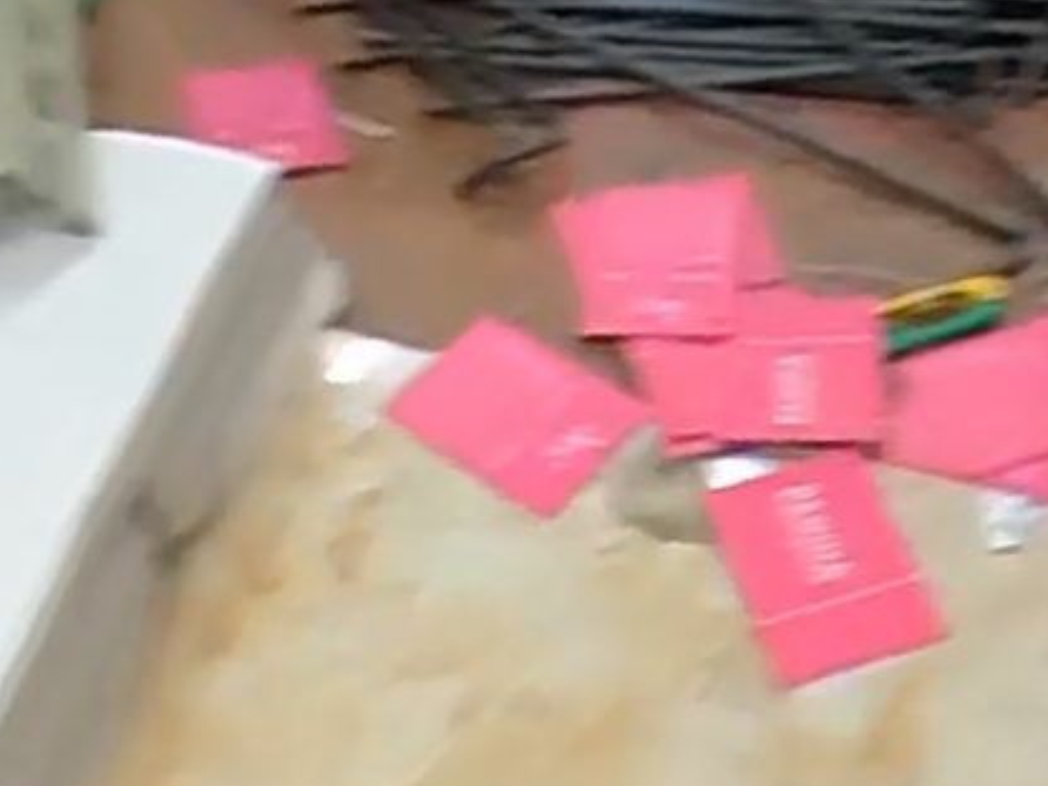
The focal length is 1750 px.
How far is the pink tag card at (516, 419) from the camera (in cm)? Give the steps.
Edges: (432, 357), (602, 471)
Physical span: about 6.9 cm
Span in pixels = sqrt((602 - 432)^2 + (471 - 357)^2) = 205 px
Distance = focal length * physical span / span in pixels = 1750 * 6.9 / 205 = 58.9 cm
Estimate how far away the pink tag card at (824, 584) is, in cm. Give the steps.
Edges: (741, 456), (833, 678)
Physical span: about 7.6 cm
Span in pixels = sqrt((833 - 741)^2 + (678 - 456)^2) = 240 px
Distance = focal length * physical span / span in pixels = 1750 * 7.6 / 240 = 55.4 cm
